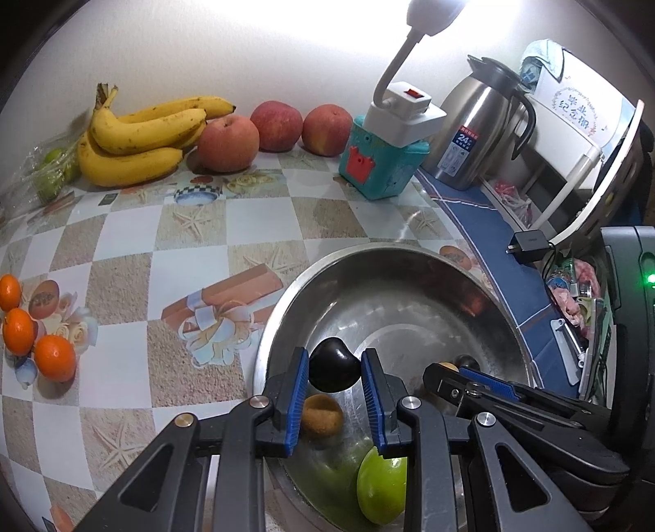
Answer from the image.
depth reading for the spot at pixel column 119, row 299: 5.5 inches
depth of the spot at pixel column 459, row 233: 12.0 inches
depth of the spot at pixel column 515, row 209: 17.4 inches
